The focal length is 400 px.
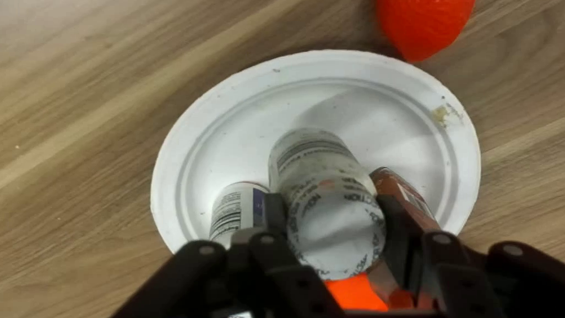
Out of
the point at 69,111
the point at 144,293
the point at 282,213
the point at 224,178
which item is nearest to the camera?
the point at 144,293

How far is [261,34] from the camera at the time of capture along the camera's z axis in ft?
0.763

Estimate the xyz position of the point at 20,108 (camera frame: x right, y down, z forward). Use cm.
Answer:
(-16.5, -3.2, 24.5)

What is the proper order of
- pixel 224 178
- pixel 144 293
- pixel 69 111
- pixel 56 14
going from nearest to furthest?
pixel 144 293
pixel 56 14
pixel 69 111
pixel 224 178

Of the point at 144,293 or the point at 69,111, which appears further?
the point at 69,111

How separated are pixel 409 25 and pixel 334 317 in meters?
0.158

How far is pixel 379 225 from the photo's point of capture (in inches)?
6.21

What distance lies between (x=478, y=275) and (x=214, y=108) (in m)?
0.164

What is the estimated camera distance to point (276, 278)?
9.8cm

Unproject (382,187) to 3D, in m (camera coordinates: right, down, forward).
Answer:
(0.064, 0.018, 0.262)

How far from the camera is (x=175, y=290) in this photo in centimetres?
9.8

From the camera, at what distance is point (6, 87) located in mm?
238

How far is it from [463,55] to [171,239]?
0.224 meters

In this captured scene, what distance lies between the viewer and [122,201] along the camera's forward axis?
0.288 metres

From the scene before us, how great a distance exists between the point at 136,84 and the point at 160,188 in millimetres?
68

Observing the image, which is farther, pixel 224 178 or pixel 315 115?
pixel 224 178

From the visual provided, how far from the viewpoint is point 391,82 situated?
0.231 metres

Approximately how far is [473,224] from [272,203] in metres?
0.228

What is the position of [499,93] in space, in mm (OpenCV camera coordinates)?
(135, -41, 263)

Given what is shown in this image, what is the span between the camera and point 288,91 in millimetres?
244

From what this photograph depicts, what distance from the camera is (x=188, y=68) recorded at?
240mm

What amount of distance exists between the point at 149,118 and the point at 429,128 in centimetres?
17.7

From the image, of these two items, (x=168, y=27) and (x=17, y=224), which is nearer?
(x=168, y=27)
